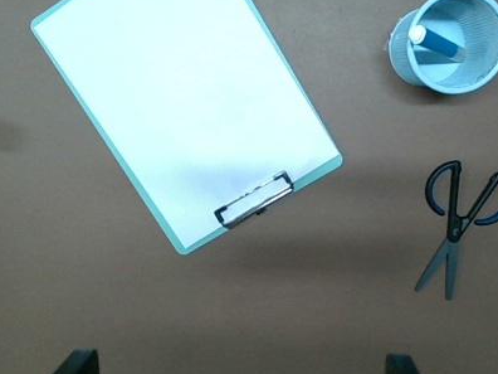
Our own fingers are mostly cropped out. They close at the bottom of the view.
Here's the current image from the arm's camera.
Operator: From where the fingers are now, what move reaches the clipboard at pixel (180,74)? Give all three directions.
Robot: Left by 9 centimeters; up by 14 centimeters; forward by 39 centimeters
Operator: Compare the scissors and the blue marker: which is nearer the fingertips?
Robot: The blue marker
